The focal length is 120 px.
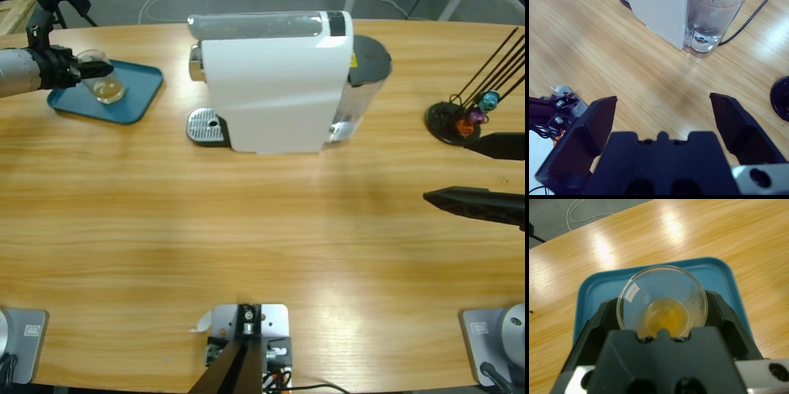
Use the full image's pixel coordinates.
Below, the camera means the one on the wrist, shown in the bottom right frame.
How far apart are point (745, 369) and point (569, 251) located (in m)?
0.312

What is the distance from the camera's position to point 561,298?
0.204 m

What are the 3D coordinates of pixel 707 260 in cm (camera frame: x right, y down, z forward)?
(7.2, -6.9, 19.0)

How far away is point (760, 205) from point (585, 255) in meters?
0.354

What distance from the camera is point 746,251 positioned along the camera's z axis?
199 mm

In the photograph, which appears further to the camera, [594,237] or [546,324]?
[594,237]

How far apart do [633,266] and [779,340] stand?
23.2 cm

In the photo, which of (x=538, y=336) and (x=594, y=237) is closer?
(x=538, y=336)

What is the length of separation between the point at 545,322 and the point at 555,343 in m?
0.042

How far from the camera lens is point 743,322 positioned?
0.160m

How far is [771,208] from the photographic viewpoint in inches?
8.78

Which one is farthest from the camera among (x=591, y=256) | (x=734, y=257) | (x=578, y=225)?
(x=578, y=225)

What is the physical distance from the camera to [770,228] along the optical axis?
0.209 meters

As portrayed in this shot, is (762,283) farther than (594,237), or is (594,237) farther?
(594,237)

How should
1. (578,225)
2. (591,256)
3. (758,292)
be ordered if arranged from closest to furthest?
(758,292) < (591,256) < (578,225)

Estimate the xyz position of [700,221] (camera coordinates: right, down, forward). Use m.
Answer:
(0.073, -0.156, 0.227)

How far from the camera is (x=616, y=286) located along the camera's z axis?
199mm

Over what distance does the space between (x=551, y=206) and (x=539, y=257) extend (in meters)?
2.199

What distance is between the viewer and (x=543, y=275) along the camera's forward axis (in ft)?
0.729

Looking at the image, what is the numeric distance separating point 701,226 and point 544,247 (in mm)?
321

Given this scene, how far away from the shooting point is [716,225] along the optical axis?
0.221 m

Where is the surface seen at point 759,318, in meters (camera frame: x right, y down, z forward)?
(0.136, 0.020, 0.167)

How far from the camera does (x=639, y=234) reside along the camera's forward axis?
0.755 feet
